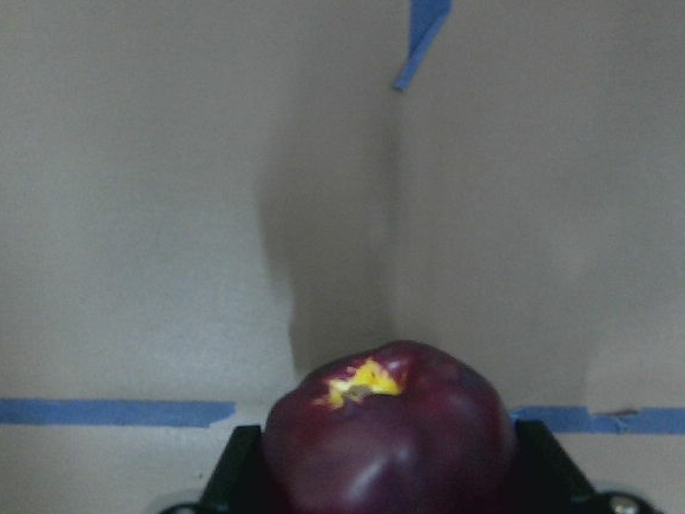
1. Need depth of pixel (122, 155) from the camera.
149 mm
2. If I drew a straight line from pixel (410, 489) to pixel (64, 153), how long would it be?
128 mm
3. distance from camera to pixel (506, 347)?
162 mm
